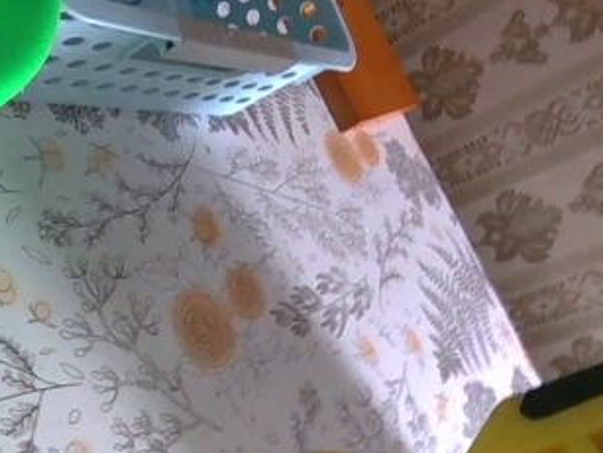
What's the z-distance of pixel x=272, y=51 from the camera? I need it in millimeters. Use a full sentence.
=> The range from the camera to pixel x=272, y=51 is 331 millimeters.
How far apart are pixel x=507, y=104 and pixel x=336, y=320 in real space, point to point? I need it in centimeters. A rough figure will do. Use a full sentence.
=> As the crow flies, pixel x=507, y=104 to pixel x=336, y=320 is 32 centimeters.
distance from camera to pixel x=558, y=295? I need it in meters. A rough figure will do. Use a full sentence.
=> The distance from the camera to pixel x=558, y=295 is 0.70 meters.
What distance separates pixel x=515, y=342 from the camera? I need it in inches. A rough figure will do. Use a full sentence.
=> Pixel x=515, y=342 lies at roughly 25 inches from the camera.
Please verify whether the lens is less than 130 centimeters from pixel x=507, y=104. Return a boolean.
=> True
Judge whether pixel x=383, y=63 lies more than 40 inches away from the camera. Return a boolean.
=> False
